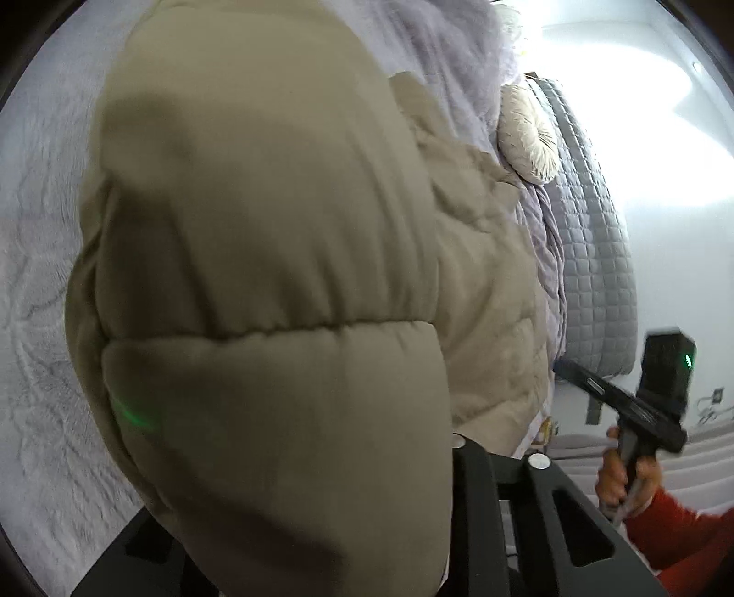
(1) What's the z-distance of the spot at 591,356 from the camera? Reply in plain English.
Solution: About 992 mm from the camera.
(2) Please tell me the depth of the spot at 537,149 as seen from the camera. Reply in plain English.
Solution: 663 mm or so.
(3) Which object has the greater depth, the spot at 599,420 or the spot at 500,431? Reply in plain English.
Solution: The spot at 599,420, I'd say.
(4) What's the distance from my viewpoint to the spot at 587,430? Reply in plain English.
Solution: 1120 mm from the camera.
(5) Next, the distance between the spot at 500,431 and the spot at 587,430. Reply in plain English.
Solution: ~1565 mm
(6) What's the distance to the spot at 564,244 from the camera position? Reply in plain English.
Solution: 1005 mm from the camera.
